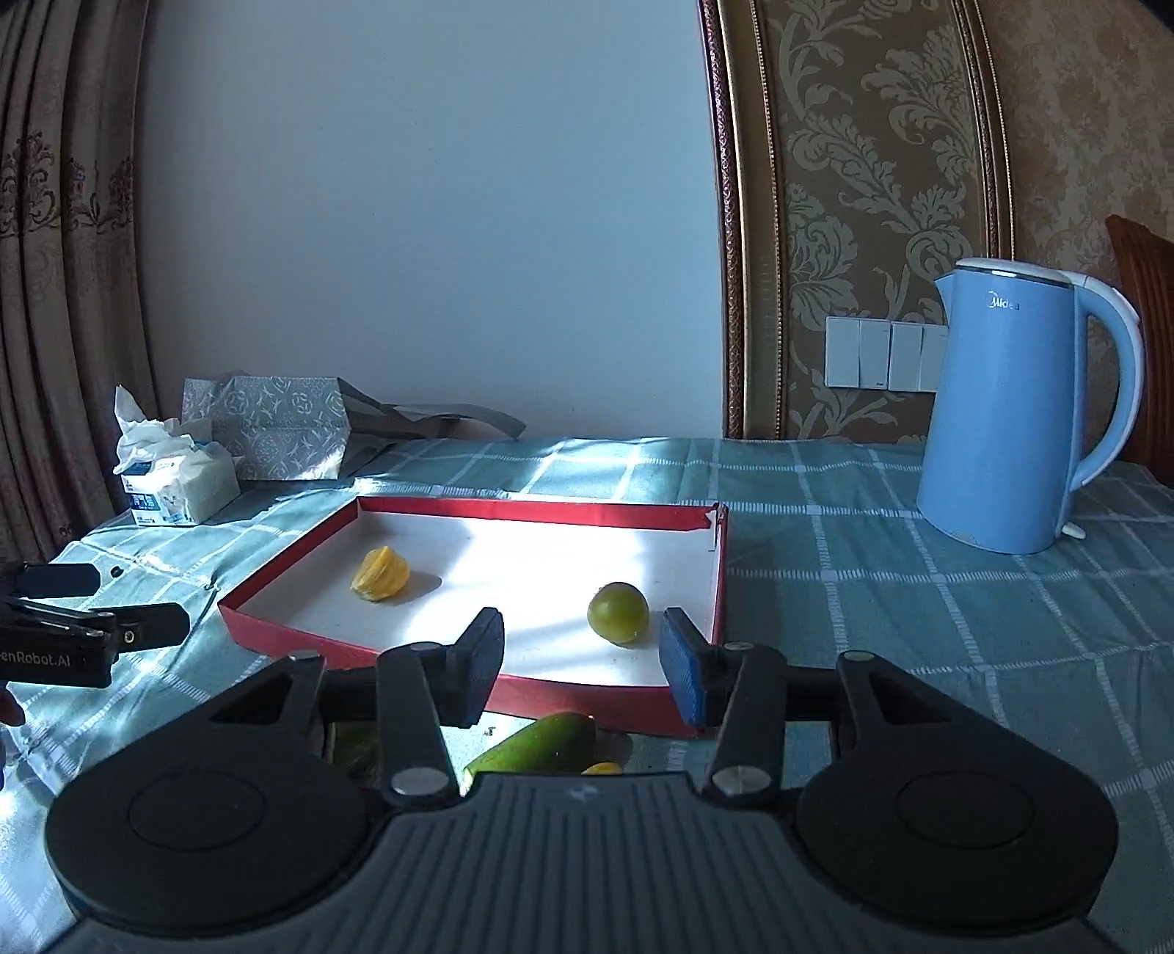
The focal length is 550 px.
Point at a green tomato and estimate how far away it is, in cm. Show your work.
Position in the image: (617, 614)
Opposite edges: (598, 634), (640, 592)
Apparent size = √((640 − 598)² + (634 − 592)²) = 59 px
True size ≈ 3.3 cm
Distance from the camera = focal length × true size ÷ apparent size = 550 × 3.3 ÷ 59 = 30.8 cm
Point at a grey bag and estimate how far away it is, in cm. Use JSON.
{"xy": [291, 428], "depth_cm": 58.3}
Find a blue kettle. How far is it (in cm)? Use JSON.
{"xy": [1004, 465], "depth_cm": 34.0}
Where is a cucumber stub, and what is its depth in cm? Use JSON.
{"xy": [556, 743], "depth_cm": 21.6}
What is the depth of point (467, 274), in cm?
76.9
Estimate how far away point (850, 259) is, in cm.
57.4
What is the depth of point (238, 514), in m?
0.525
